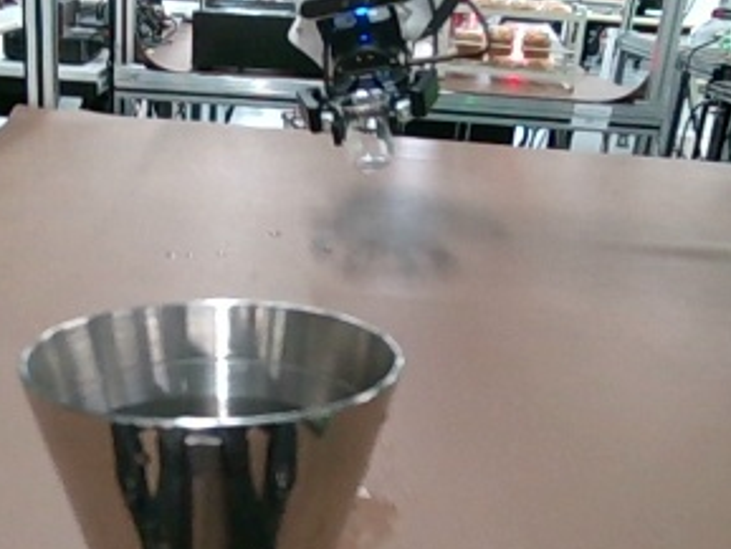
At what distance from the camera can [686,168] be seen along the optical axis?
153.9 cm

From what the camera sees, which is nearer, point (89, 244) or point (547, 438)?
point (547, 438)

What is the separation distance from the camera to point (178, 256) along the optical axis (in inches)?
35.90

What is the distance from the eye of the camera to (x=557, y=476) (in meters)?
0.58

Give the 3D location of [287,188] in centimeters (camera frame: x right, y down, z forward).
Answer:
(-9.6, -10.2, 119.9)

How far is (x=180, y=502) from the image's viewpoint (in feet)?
0.32

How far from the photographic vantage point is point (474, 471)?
57.9 cm

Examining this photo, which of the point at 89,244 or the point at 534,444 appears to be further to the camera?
the point at 89,244

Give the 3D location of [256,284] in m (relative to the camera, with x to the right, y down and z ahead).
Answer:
(-0.096, 0.010, 0.855)

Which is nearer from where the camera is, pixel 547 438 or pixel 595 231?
pixel 547 438

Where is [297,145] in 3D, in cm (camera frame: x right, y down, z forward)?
(-10.2, -18.6, 145.8)

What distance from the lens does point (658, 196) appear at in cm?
134.9

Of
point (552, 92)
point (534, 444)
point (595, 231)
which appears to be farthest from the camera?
point (552, 92)

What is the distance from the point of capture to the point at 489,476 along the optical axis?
575 millimetres

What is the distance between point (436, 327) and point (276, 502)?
2.305 ft

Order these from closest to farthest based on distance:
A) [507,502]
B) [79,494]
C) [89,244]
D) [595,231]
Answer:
1. [79,494]
2. [507,502]
3. [89,244]
4. [595,231]

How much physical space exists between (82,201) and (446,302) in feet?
1.46

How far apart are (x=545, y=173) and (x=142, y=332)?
132.1 centimetres

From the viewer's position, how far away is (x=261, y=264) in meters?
0.91

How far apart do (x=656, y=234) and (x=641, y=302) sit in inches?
10.61

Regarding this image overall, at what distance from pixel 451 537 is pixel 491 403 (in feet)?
0.58

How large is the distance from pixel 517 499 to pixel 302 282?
0.37 meters

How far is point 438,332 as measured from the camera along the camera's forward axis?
78.9 cm
